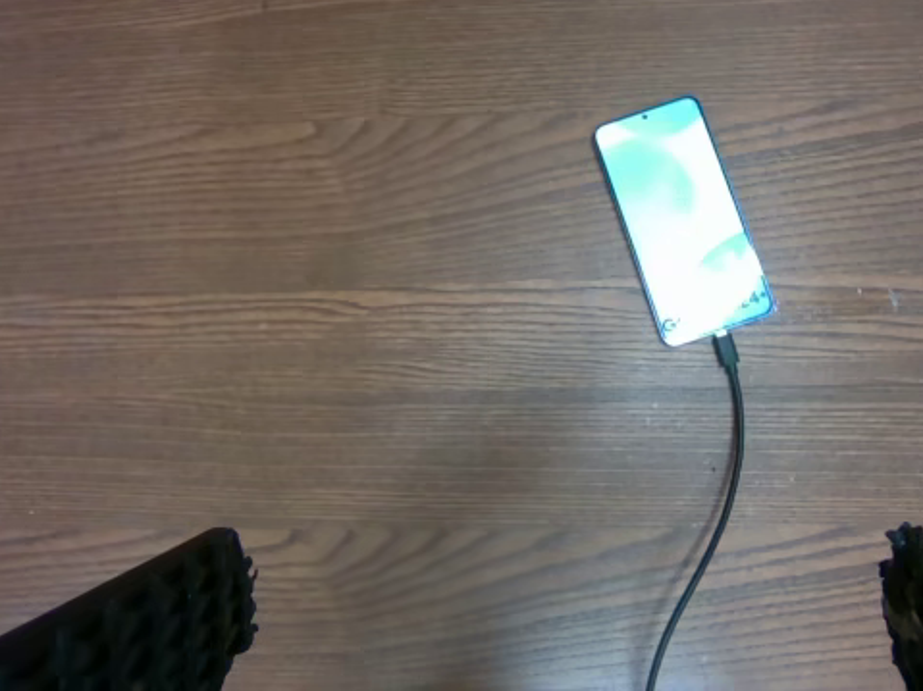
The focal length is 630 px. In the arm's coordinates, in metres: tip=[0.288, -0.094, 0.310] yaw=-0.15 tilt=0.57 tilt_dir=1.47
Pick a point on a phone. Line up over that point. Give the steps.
Phone: at (692, 247)
Spot straight below the gripper: (565, 451)
Offset right in the picture ≈ 0.082 m
Offset up in the picture ≈ 0.133 m
Picture right, in the arm's axes = (cos(yaw), sin(yaw)) = (cos(-0.15), sin(-0.15)) = (0.989, -0.149)
Picture up, in the arm's axes = (-sin(yaw), cos(yaw)) = (0.149, 0.989)
Move = offset right * picture right + offset up * picture up = 0.082 * (0.989, -0.149) + 0.133 * (0.149, 0.989) = (0.101, 0.119) m
Goal = tip + move = (0.288, -0.094) + (0.101, 0.119) = (0.389, 0.025) m
Length of the move = sqrt(0.101^2 + 0.119^2) = 0.156 m
Lined up already (within 0.02 m)? 0.156 >= 0.02, so no
